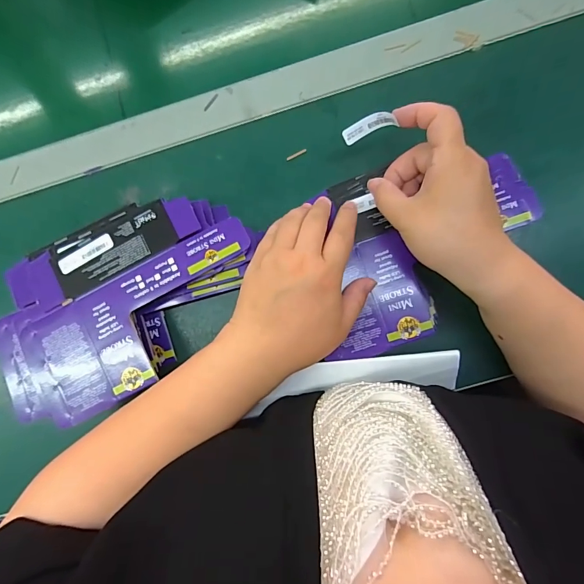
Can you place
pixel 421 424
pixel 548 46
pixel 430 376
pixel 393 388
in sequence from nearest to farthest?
pixel 421 424
pixel 393 388
pixel 430 376
pixel 548 46

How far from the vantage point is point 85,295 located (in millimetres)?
327

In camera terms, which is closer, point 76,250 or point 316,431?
point 316,431

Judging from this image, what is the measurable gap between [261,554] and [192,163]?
12.76 inches

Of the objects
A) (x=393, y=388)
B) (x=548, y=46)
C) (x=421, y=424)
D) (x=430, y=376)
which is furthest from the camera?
(x=548, y=46)

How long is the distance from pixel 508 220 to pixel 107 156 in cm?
37.8

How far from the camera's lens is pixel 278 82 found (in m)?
0.37

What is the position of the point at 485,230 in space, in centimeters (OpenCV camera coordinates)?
(13.4, -4.2, 26.6)

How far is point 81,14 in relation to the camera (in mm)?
653

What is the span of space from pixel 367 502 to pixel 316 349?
0.11 m

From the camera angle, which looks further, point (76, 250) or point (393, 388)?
point (76, 250)

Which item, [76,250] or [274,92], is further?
[274,92]

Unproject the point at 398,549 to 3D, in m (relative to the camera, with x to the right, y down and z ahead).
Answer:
(0.055, 0.132, 0.197)

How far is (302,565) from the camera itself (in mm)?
175

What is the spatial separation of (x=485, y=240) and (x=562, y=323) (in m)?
0.08

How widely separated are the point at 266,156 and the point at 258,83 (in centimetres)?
7.3

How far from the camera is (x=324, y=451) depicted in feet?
0.76

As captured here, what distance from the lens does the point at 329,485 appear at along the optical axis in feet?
0.70

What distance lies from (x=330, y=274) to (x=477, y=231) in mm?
105

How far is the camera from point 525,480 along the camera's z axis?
0.24 meters

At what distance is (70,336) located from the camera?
32.6 cm

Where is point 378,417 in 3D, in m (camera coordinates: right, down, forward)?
(0.056, 0.082, 0.250)

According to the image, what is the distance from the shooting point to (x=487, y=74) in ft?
1.18
